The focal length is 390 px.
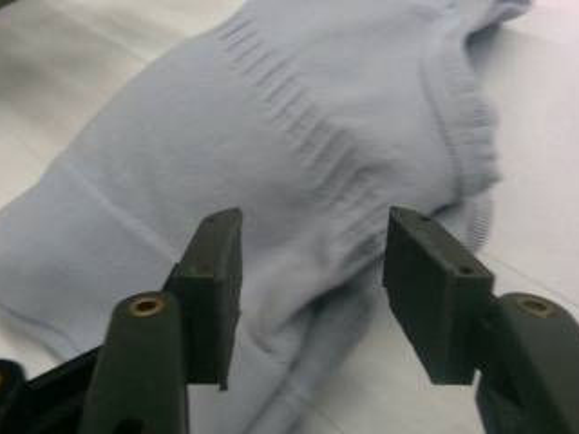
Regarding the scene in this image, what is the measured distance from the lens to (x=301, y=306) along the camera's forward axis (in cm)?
12.9

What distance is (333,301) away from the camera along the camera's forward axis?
0.147m

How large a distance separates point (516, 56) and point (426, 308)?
0.725ft

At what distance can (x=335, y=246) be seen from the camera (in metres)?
0.129

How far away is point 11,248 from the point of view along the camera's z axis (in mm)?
151

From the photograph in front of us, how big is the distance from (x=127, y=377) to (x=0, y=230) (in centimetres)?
14.3

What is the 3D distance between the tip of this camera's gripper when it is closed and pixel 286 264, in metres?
0.026

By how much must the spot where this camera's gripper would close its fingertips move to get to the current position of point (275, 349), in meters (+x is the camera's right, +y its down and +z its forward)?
(-0.010, 0.036, 0.013)

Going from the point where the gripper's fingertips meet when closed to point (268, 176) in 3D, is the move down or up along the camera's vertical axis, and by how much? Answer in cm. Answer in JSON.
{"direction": "up", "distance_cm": 2.1}

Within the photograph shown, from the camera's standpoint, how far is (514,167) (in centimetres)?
19.3

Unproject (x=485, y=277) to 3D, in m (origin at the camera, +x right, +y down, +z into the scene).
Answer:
(0.035, 0.011, 0.072)

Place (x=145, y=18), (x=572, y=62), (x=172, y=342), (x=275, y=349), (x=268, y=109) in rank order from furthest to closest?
1. (x=145, y=18)
2. (x=572, y=62)
3. (x=268, y=109)
4. (x=275, y=349)
5. (x=172, y=342)

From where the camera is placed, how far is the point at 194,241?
85 millimetres

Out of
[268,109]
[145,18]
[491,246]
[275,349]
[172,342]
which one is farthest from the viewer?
[145,18]

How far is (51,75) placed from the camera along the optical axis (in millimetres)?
258

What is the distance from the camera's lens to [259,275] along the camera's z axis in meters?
0.137

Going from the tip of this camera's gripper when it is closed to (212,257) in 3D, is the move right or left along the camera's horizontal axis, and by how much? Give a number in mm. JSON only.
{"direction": "left", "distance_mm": 21}

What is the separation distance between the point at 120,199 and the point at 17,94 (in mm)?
163

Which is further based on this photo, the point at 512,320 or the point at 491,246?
the point at 491,246

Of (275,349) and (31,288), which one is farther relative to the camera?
(31,288)

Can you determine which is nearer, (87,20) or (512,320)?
(512,320)

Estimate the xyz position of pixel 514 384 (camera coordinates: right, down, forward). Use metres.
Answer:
(0.033, 0.025, 0.058)

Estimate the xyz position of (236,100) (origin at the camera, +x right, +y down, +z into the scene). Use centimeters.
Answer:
(-2.1, -4.5, 15.1)

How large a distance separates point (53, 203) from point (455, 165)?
0.155 metres

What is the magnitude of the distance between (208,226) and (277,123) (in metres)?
0.067

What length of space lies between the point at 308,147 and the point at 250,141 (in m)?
0.022

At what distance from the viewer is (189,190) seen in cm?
14.7
